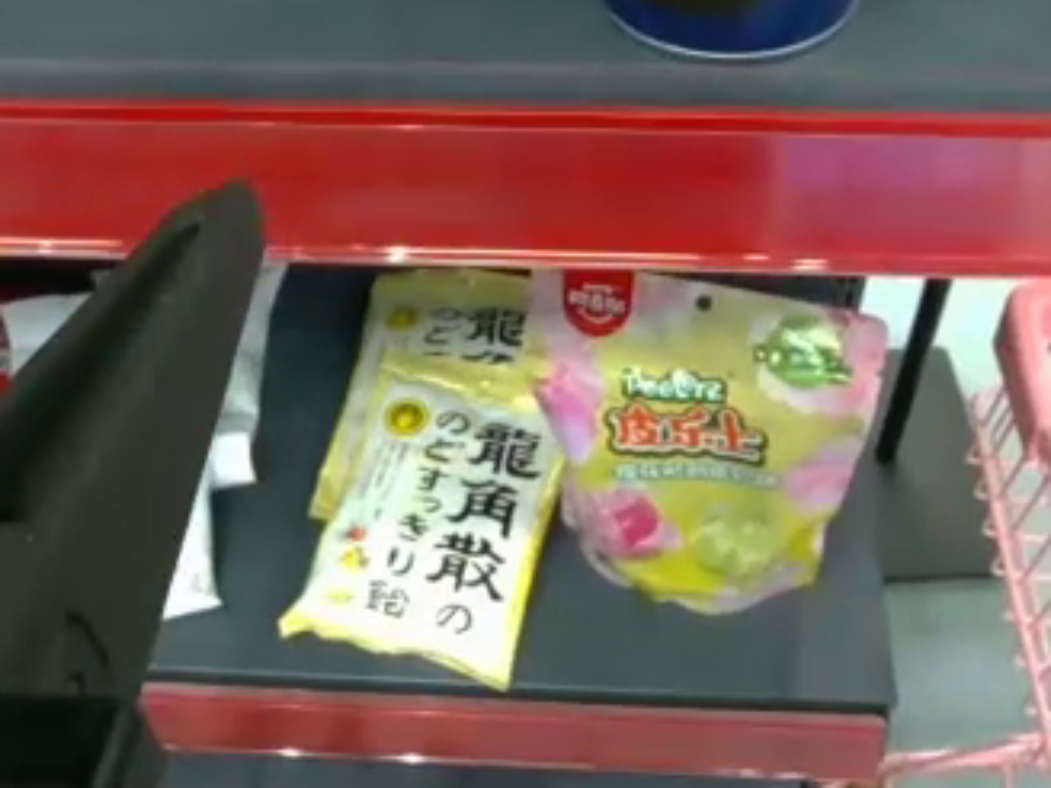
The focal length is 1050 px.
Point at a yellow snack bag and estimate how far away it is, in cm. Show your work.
Location: (706, 385)
Edges: (546, 415), (851, 476)
Size in the image = √((851 - 546)² + (476 - 415)²) = 311 px
Physical size ≈ 15.8 cm
Distance = focal length · physical size / size in the image = 1050 · 15.8 / 311 = 53.3 cm
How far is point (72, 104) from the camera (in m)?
0.257
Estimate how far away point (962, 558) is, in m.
1.118
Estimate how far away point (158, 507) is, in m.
0.095
